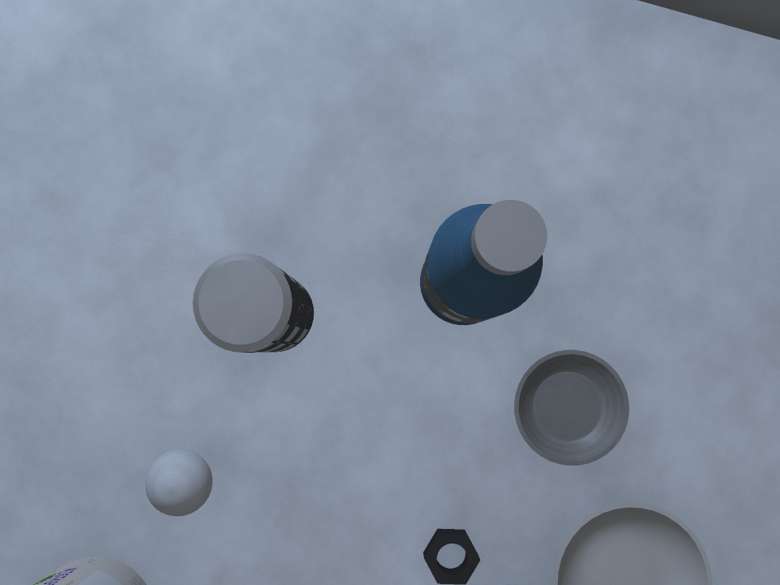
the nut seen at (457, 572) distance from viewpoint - 55 cm.
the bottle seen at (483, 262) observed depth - 35 cm.
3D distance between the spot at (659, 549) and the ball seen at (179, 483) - 32 cm.
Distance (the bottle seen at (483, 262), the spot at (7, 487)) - 40 cm.
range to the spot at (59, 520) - 56 cm.
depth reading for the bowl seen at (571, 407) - 56 cm.
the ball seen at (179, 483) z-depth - 52 cm.
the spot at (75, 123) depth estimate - 58 cm.
